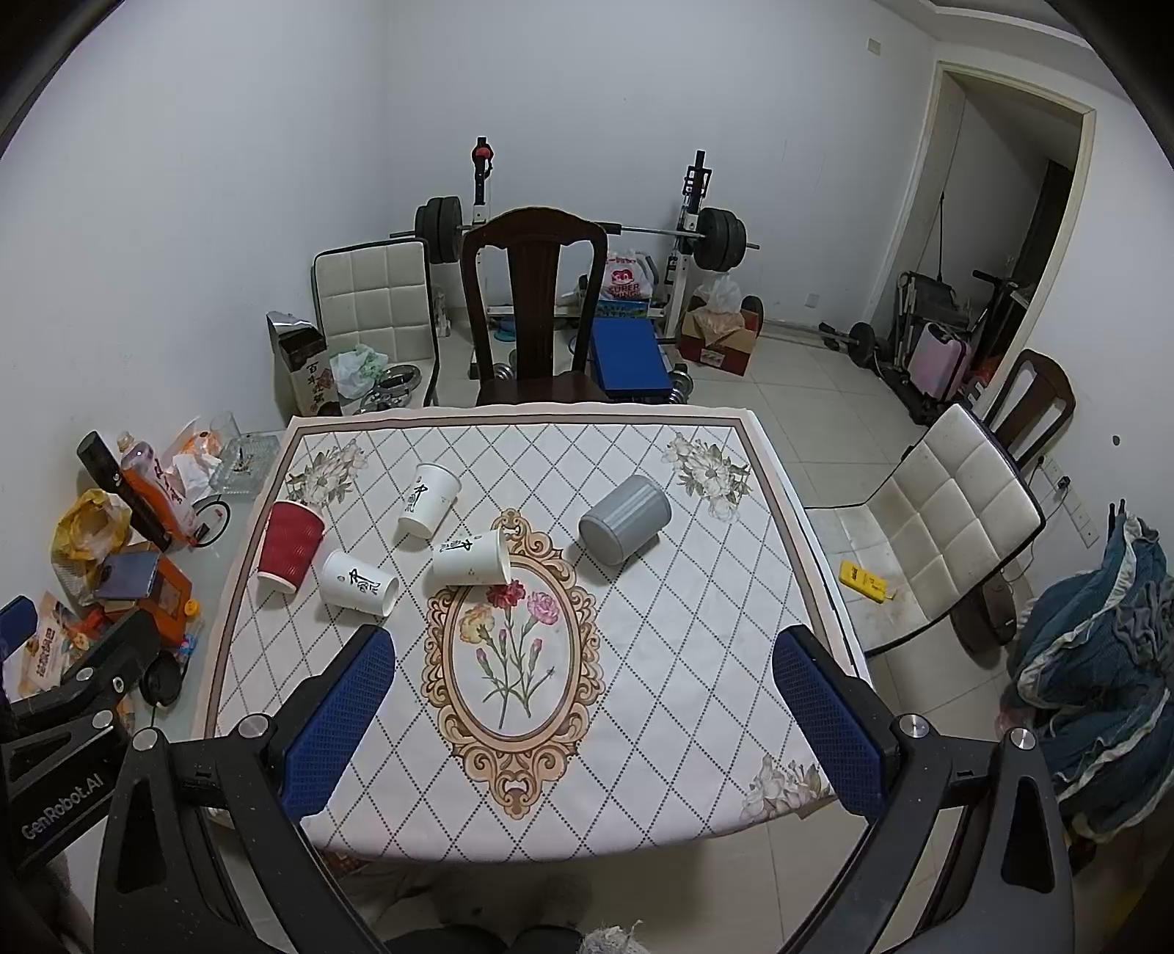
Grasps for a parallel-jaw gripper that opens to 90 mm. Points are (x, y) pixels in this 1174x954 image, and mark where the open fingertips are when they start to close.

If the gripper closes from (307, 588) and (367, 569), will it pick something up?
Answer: No

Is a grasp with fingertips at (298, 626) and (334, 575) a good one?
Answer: No

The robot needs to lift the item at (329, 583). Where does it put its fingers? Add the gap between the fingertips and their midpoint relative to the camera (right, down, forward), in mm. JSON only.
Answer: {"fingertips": [[343, 612], [373, 564]], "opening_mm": 77, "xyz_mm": [-281, 111, 507]}

